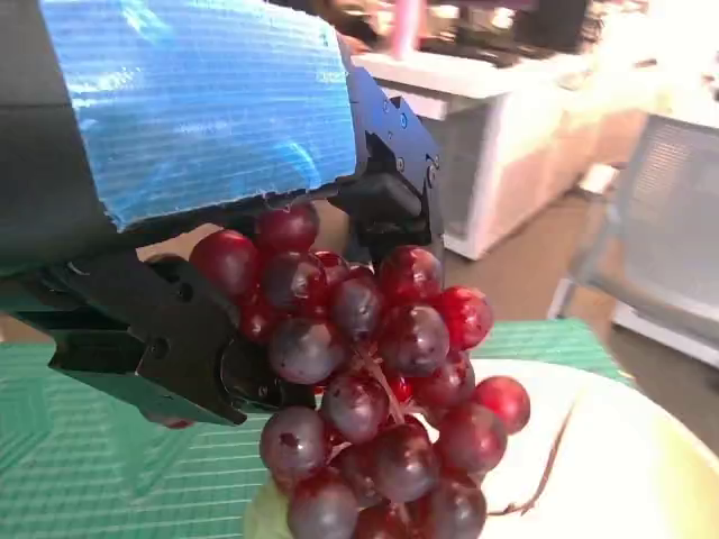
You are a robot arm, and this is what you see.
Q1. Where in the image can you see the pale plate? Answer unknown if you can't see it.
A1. (607, 450)

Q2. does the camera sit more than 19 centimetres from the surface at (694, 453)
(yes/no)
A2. Yes

